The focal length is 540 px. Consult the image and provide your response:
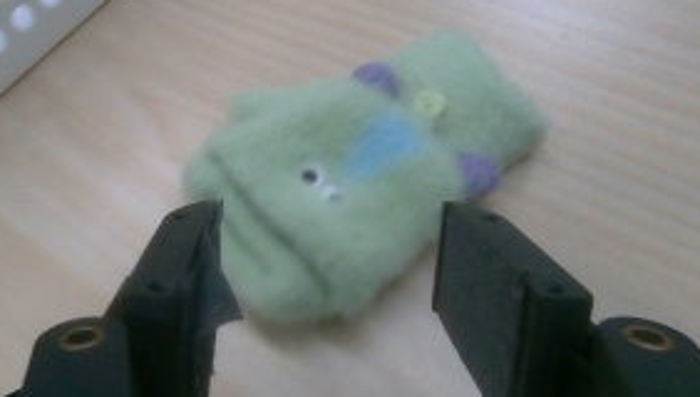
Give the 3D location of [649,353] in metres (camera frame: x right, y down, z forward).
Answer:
(0.034, 0.018, 0.067)

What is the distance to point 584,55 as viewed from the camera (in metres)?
0.213

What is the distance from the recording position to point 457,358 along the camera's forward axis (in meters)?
0.158

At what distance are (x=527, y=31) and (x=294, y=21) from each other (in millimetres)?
92

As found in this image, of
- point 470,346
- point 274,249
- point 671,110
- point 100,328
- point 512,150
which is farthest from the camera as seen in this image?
point 671,110

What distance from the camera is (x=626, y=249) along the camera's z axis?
0.572 ft

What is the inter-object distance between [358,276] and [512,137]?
2.71 inches

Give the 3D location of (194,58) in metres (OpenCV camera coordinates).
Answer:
(-0.064, -0.058, 0.217)

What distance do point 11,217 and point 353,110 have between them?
0.128 meters

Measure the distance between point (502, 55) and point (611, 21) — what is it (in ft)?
0.149

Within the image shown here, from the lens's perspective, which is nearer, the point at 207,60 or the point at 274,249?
the point at 274,249

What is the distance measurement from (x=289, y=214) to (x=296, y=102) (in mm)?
40

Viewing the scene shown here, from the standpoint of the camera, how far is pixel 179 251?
80mm

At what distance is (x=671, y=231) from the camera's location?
0.581 feet

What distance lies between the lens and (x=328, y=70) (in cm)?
21.2

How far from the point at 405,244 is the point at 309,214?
0.093 ft

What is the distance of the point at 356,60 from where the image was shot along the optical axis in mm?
214

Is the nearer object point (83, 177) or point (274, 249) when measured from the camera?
point (274, 249)

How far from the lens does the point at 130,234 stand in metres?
0.177

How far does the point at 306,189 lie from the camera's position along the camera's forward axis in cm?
15.9

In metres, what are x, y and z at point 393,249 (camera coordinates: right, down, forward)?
(0.011, 0.014, 0.153)

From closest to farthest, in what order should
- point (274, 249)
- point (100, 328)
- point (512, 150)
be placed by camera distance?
1. point (100, 328)
2. point (274, 249)
3. point (512, 150)

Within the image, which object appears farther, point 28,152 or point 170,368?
point 28,152
